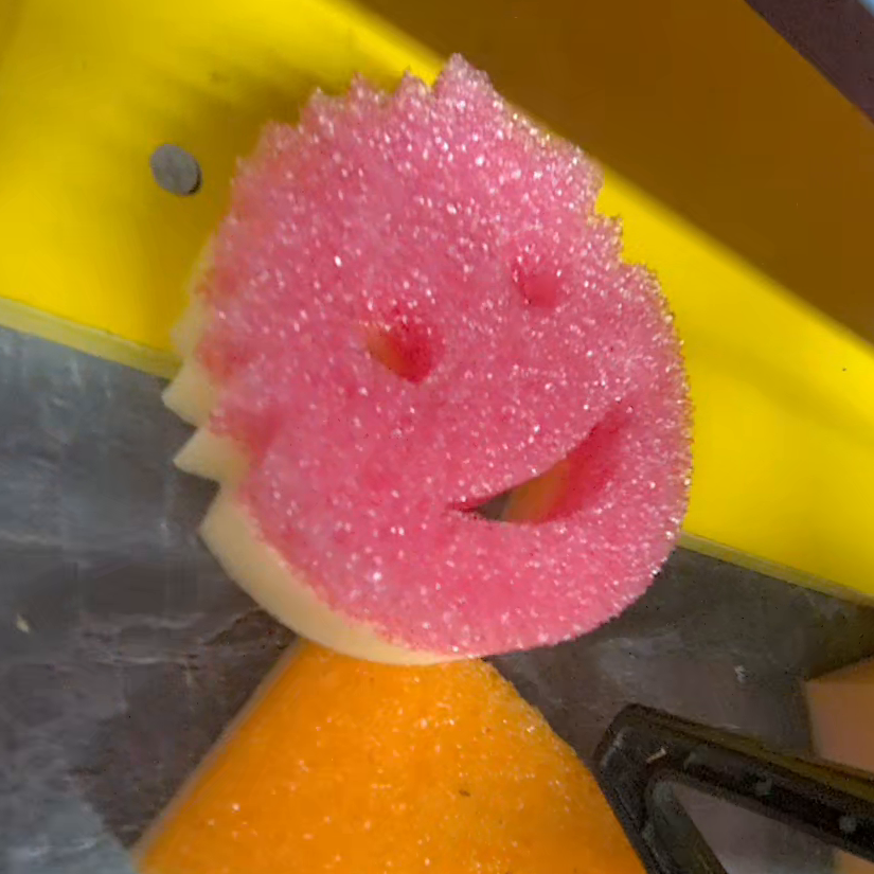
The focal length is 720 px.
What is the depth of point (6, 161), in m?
0.129
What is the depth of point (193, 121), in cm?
14.9
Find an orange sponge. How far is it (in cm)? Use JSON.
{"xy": [387, 777], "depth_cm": 14.0}
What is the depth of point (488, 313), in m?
0.129
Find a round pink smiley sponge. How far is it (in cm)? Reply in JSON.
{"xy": [429, 389], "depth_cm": 11.9}
